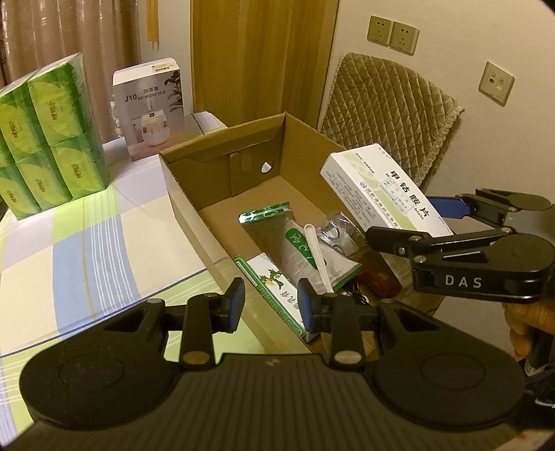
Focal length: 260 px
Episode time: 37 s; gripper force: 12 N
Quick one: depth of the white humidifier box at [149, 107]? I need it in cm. around 42.3 cm
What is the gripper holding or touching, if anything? It is holding a white box with printing on it.
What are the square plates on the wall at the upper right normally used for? They normally hold electrical switches or sockets.
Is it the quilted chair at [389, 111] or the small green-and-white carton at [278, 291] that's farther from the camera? the quilted chair
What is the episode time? 37 s
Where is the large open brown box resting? On the table
